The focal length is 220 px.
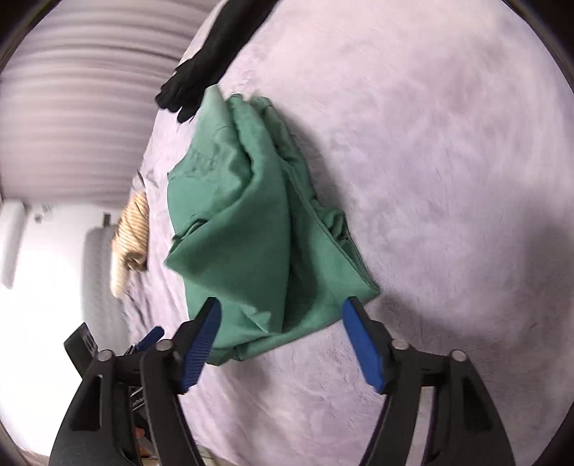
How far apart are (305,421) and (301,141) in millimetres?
291

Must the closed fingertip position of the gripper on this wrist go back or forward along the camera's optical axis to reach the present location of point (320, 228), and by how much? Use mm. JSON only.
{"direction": "forward", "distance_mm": 37}

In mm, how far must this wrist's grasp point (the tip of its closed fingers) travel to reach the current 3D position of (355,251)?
65

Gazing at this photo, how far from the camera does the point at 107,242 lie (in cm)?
151.5

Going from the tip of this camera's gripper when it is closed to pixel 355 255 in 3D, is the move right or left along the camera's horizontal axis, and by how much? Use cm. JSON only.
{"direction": "right", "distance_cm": 5.1}

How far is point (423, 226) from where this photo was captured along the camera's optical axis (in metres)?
0.108

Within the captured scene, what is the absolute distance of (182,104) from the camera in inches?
16.41

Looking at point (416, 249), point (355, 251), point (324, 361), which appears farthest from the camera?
point (324, 361)

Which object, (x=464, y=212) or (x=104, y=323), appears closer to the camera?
(x=464, y=212)

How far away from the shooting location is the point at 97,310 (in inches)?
46.85

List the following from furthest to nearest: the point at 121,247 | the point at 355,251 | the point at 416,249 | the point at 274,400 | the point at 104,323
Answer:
1. the point at 104,323
2. the point at 121,247
3. the point at 274,400
4. the point at 355,251
5. the point at 416,249

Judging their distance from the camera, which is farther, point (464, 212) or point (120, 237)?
point (120, 237)

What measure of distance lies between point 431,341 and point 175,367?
13.3 centimetres

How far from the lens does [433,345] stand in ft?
0.323

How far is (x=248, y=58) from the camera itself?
0.262 meters

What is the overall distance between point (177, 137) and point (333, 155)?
1.863ft

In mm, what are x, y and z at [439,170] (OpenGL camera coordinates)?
(89, 43, -97)

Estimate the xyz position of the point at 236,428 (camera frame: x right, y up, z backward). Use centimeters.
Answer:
(-8.1, -33.0, -29.5)

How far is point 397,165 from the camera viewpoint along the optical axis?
11.7cm

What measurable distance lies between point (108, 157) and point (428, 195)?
7.498 feet

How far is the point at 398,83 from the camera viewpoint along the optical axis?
4.26 inches

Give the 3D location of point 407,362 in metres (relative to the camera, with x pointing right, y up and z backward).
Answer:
(0.045, -0.041, -0.062)

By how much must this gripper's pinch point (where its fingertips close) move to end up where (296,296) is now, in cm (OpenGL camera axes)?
(1.2, -0.8, -6.3)

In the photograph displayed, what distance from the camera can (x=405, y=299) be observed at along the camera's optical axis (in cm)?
11.7

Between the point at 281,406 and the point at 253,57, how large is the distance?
486 millimetres

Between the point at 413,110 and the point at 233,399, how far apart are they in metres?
0.425

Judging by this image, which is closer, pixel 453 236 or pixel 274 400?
pixel 453 236
